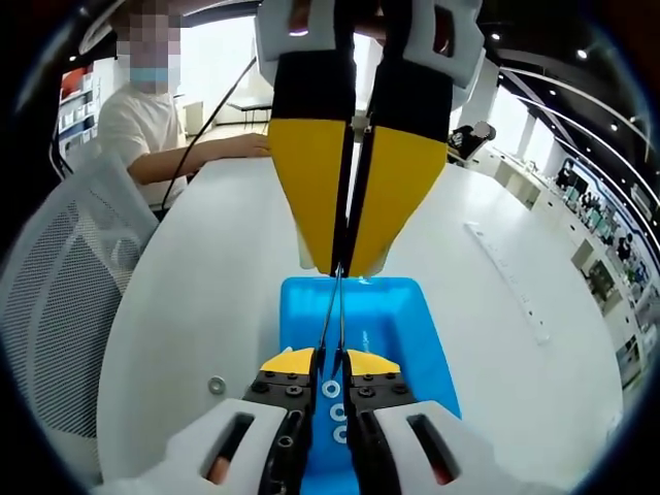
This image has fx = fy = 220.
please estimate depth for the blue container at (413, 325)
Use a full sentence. From the lens, the blue container at (413, 325) is about 18.0 cm away.
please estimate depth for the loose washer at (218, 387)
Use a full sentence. From the lens, the loose washer at (218, 387) is about 14.0 cm away.
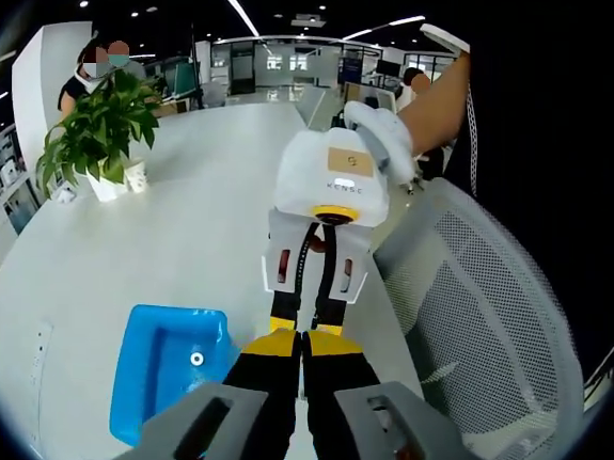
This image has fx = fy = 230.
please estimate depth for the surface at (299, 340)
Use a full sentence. From the lens, the surface at (299, 340) is about 11.1 cm away.
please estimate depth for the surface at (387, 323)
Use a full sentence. From the lens, the surface at (387, 323) is about 26.1 cm away.
